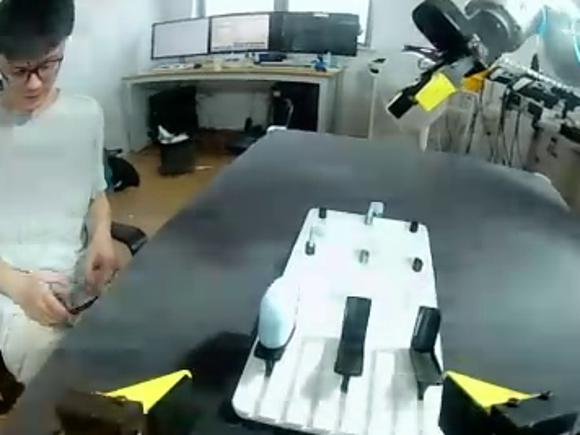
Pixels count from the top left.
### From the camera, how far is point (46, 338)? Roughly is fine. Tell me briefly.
Maybe 52 cm.

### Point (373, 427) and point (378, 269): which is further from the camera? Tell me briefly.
It would be point (378, 269).

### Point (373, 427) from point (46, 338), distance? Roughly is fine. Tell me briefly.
They're about 64 cm apart.

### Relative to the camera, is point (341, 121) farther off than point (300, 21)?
yes

